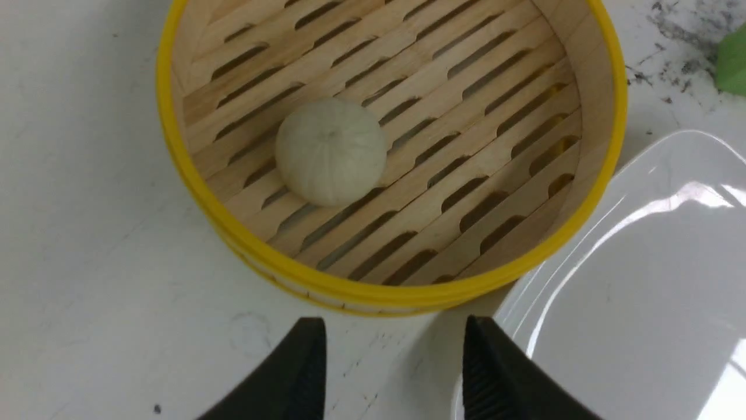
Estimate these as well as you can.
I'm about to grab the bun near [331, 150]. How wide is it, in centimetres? 5.3
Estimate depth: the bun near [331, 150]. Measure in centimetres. 23.7
